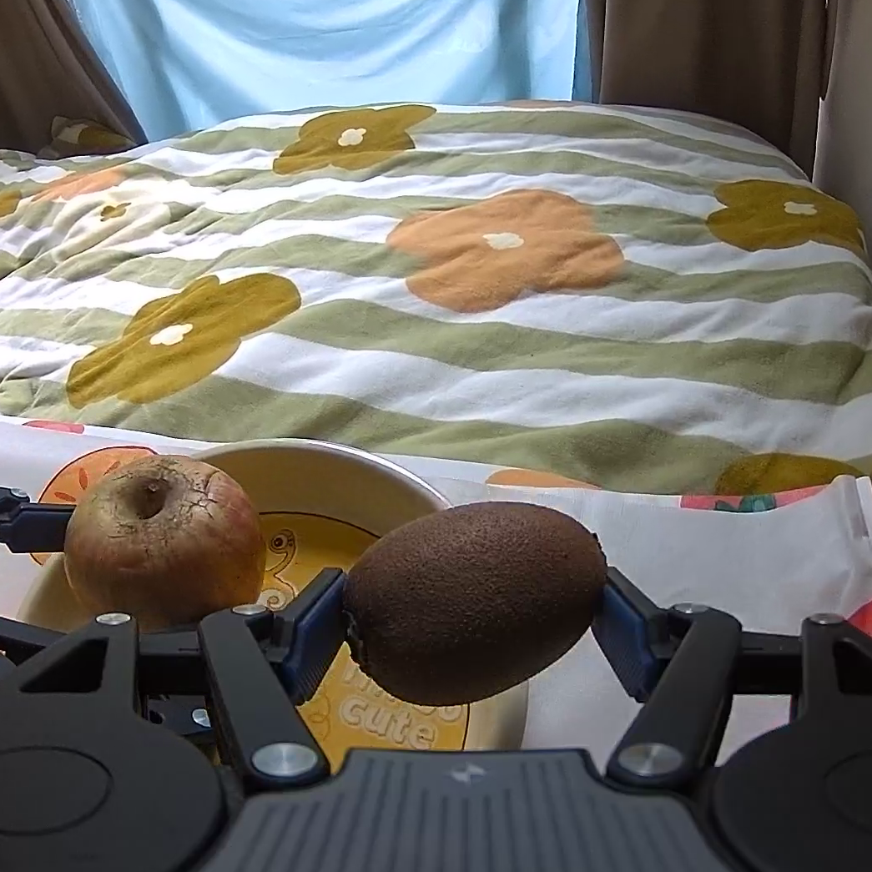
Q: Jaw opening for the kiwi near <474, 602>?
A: Somewhere near 5.6cm.
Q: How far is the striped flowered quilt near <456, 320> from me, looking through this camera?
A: I'd estimate 64.0cm.
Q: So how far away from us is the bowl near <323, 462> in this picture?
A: Its depth is about 24.4cm.
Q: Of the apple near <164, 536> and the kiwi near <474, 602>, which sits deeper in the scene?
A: My answer is the apple.
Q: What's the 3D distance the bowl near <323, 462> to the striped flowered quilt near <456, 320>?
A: 41.9cm or so.
